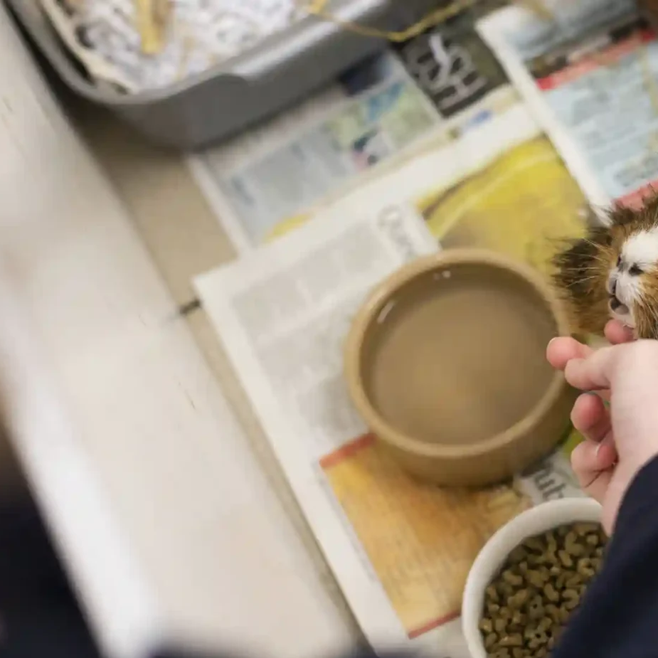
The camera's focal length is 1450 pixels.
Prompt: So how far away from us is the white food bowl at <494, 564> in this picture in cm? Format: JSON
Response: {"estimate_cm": 86.0}

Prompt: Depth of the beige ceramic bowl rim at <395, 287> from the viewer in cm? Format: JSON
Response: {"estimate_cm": 91.7}

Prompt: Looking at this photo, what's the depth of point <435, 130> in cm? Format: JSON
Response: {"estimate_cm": 100.9}

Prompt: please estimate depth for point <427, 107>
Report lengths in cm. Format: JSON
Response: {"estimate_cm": 101.9}

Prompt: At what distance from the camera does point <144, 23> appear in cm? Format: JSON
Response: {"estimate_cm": 97.0}

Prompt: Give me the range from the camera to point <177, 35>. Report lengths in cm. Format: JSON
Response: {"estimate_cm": 98.6}

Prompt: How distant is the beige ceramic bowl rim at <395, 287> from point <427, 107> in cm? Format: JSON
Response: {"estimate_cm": 16.7}

